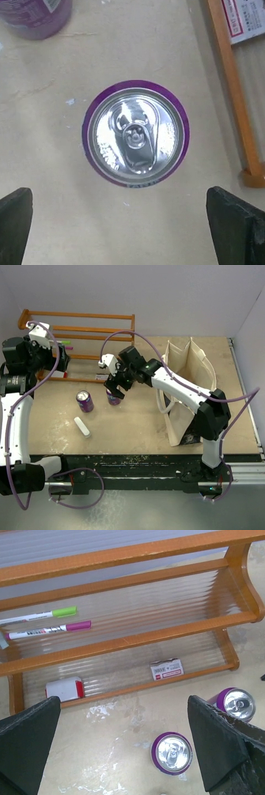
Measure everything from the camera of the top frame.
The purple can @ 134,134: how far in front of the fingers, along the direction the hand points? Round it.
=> Approximately 4 centimetres
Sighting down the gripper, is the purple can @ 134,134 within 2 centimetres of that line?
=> Yes
